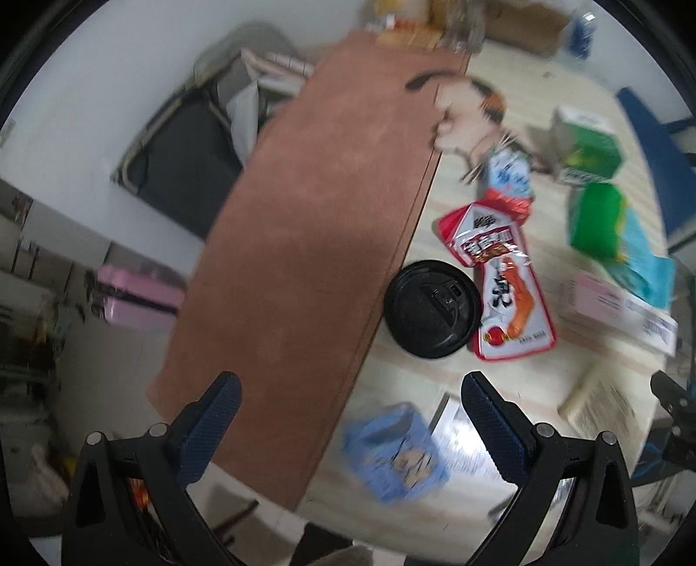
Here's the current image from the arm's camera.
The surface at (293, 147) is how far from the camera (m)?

about 0.277 m

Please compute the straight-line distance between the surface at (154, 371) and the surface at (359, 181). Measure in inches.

about 59.3 in

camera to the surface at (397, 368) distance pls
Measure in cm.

about 19.7 cm

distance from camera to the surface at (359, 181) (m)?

about 0.243 m

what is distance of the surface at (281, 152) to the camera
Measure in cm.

about 27.9 cm

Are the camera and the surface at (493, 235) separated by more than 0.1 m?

yes

